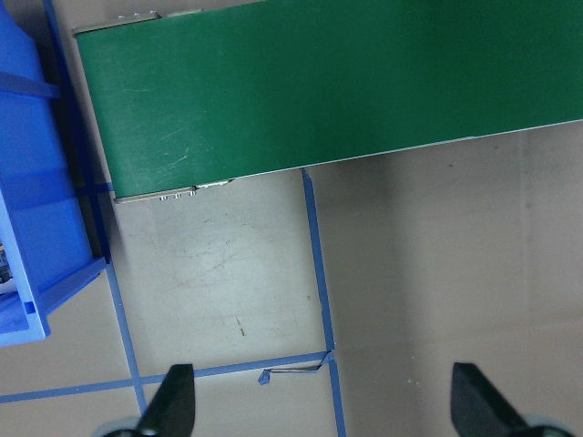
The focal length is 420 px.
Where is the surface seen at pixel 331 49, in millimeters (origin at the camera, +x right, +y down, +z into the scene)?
(34, -155, 383)

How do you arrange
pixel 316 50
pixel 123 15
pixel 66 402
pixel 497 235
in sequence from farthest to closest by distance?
1. pixel 66 402
2. pixel 497 235
3. pixel 123 15
4. pixel 316 50

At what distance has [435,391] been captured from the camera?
522mm

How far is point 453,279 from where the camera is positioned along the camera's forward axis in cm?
49.6

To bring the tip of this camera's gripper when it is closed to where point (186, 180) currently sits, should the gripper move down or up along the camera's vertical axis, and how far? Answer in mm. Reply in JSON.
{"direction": "up", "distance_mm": 95}

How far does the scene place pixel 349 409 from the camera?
52.5 cm

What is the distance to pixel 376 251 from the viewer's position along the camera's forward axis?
1.604 feet

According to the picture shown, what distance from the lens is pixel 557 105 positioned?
393mm

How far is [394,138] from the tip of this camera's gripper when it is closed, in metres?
0.285

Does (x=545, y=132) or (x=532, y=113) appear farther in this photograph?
(x=545, y=132)

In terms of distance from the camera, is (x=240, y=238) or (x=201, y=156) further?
(x=240, y=238)

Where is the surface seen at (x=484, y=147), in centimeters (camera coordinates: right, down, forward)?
(21.1, -8.0, 46.8)

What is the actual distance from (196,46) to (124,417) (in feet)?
1.458

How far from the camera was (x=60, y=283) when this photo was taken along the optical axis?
39.6 centimetres

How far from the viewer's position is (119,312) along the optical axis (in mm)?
499

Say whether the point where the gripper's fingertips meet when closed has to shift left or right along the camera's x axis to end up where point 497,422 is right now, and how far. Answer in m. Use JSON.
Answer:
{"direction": "right", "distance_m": 0.042}

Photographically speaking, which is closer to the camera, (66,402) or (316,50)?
(316,50)

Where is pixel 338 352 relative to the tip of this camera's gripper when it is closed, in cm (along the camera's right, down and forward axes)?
(4.1, 10.3, 35.1)

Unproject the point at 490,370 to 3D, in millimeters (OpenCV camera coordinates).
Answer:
(241, 184, 517)

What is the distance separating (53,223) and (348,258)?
0.311 meters

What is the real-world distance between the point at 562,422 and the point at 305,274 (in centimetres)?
38.2

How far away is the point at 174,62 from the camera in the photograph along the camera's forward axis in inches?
15.05

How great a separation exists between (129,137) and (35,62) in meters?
0.144

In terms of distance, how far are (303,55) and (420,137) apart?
0.132 m

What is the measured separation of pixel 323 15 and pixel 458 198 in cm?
24.7

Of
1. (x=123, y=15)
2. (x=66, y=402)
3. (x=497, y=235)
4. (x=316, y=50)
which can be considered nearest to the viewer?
(x=316, y=50)

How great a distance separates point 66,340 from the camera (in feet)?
1.657
